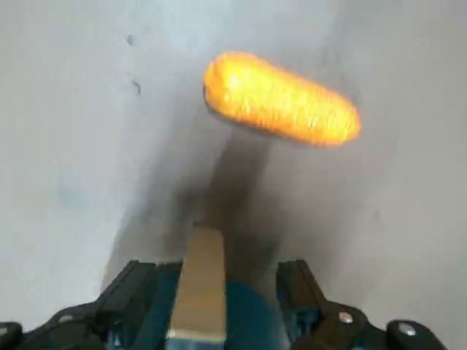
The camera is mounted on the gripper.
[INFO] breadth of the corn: 4.7 centimetres
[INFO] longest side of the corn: 13.3 centimetres
